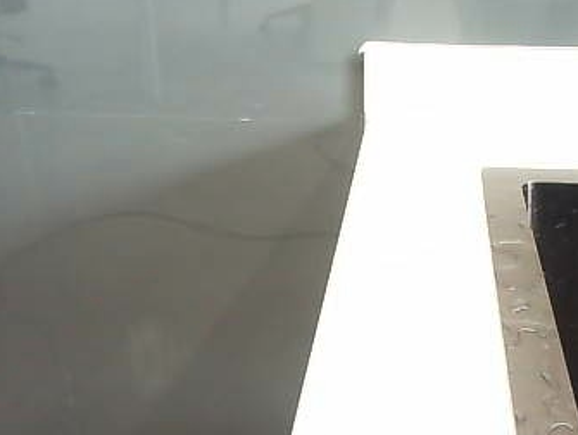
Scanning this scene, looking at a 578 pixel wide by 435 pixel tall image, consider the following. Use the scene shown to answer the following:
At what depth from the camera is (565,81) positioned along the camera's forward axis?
0.583 meters

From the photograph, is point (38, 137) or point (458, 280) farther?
point (38, 137)

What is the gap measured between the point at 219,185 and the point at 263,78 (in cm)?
10.3

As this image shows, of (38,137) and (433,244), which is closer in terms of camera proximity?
(433,244)

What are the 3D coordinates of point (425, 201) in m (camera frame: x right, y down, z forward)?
(0.078, -0.009, 0.443)

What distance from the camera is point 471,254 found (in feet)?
1.256

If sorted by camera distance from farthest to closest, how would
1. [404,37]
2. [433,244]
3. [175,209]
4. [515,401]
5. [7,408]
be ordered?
1. [7,408]
2. [175,209]
3. [404,37]
4. [433,244]
5. [515,401]

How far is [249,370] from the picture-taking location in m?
0.757

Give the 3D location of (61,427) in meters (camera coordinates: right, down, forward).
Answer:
(-0.215, 0.200, 0.811)

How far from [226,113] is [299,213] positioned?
0.106 m

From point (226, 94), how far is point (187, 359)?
0.864ft

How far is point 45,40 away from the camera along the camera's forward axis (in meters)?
0.643

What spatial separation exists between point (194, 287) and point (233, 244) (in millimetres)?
58

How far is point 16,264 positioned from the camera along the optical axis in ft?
2.418

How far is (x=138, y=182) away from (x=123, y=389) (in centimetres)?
21.6

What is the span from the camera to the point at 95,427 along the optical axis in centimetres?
80.6

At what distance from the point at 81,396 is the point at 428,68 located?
1.498 feet

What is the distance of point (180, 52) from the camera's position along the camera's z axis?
0.633 metres

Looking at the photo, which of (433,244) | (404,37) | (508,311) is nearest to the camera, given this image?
(508,311)

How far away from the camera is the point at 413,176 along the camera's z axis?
0.478 metres

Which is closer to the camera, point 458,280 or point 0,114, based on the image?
point 458,280

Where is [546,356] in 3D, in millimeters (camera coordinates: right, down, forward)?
(103, 56, 308)

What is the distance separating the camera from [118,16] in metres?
0.627
